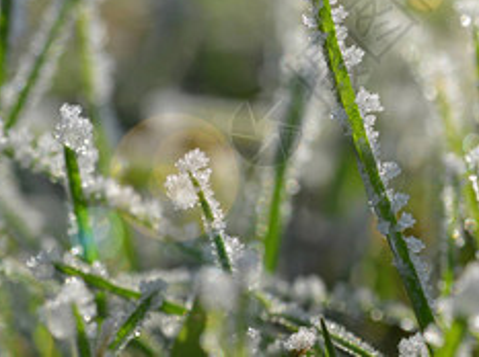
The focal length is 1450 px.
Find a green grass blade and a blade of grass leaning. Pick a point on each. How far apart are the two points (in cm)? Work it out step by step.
Green grass blade: at (282, 167), depth ≈ 20.7 cm
Blade of grass leaning: at (334, 42), depth ≈ 15.9 cm
Offset in the image plane ≈ 1.9 cm
Depth offset = 20.7 − 15.9 = 4.8 cm
Straight-line distance = √(offset in the image plane² + depth offset²) = √(1.9² + 4.8²) = 5.2 cm
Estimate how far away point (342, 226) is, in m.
0.27
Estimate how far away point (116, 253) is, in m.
0.22
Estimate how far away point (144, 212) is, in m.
0.19
